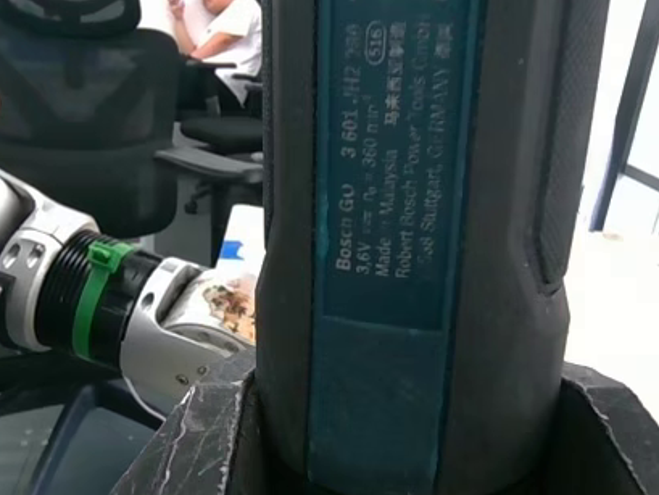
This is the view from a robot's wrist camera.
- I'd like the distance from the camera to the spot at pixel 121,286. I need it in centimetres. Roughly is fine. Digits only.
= 27
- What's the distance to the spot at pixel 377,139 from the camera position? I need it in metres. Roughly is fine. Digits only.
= 0.06
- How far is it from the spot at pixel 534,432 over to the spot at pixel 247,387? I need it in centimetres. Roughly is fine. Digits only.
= 3
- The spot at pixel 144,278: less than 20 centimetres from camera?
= no
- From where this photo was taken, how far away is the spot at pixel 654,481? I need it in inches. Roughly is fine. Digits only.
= 2
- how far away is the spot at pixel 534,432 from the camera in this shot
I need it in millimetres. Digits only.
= 71
